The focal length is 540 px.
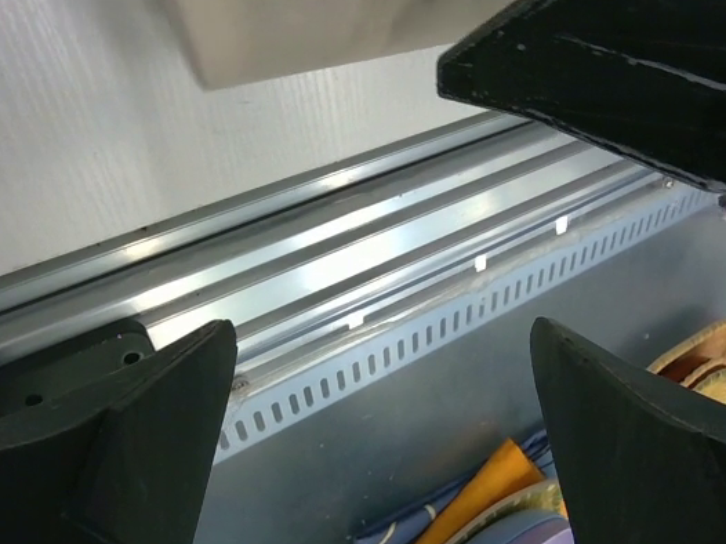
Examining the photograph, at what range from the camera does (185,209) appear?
0.737ft

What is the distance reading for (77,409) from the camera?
0.276 ft

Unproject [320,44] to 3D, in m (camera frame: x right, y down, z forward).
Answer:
(-0.016, -0.089, 0.209)

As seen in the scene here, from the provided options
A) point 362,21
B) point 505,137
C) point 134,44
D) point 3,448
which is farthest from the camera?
point 505,137

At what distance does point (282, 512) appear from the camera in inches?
14.76

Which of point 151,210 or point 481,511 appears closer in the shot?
point 151,210

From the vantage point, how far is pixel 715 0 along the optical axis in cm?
9.8

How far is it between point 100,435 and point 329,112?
0.588 feet

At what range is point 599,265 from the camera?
1.387 ft

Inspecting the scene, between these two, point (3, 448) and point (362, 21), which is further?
point (362, 21)

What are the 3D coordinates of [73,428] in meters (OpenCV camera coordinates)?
(-0.039, 0.021, 0.075)

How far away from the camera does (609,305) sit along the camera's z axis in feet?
1.54

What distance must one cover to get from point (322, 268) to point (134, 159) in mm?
110

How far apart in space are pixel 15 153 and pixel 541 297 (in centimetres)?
34.0

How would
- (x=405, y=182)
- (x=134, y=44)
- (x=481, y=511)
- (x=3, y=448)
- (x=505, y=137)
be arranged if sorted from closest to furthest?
(x=3, y=448), (x=134, y=44), (x=405, y=182), (x=505, y=137), (x=481, y=511)

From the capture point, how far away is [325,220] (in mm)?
267

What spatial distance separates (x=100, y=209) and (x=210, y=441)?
0.385 ft

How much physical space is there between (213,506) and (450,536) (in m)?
0.23

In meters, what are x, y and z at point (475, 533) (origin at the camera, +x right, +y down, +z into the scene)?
(0.096, 0.222, 0.460)

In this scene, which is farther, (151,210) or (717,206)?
(717,206)

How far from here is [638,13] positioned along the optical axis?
10.5cm

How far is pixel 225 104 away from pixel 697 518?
0.19 metres

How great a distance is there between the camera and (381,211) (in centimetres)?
28.2
